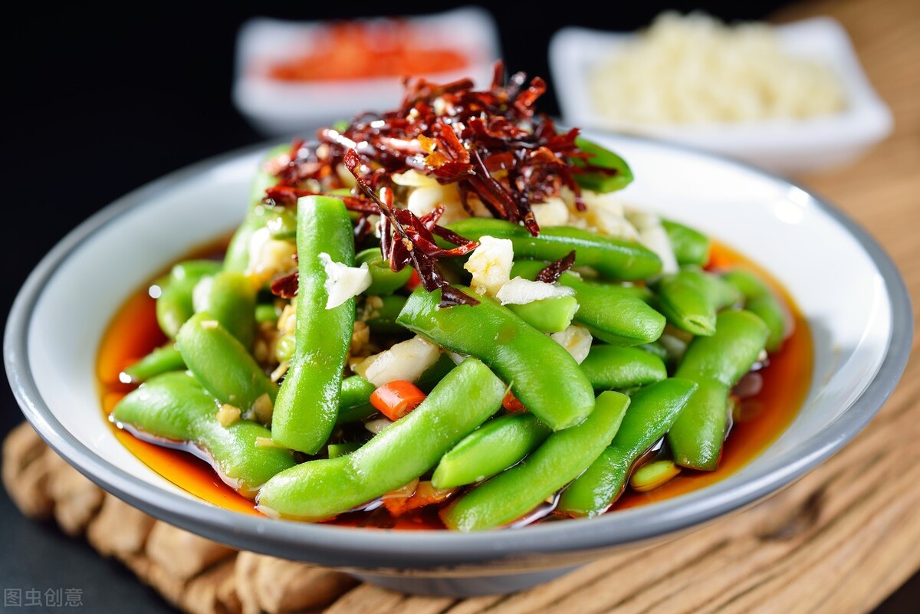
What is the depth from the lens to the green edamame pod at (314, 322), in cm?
30.0
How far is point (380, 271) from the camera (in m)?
0.336
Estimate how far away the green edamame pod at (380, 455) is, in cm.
29.8
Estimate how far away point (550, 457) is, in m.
0.294
